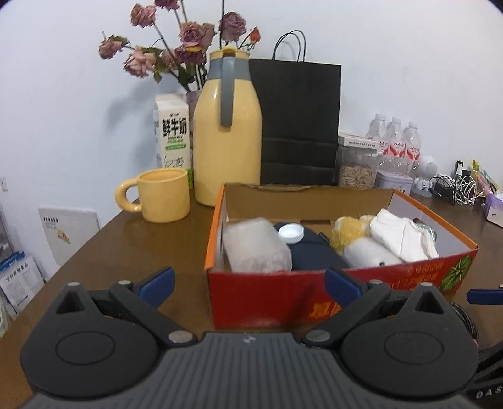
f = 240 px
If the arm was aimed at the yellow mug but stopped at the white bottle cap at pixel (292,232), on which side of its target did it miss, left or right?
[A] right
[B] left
A

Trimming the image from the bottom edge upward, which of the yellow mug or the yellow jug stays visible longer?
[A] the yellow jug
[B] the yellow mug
A

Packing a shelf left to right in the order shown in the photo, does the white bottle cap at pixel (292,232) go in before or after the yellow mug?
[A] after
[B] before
A

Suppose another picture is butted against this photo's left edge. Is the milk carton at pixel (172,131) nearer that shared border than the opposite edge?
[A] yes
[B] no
A

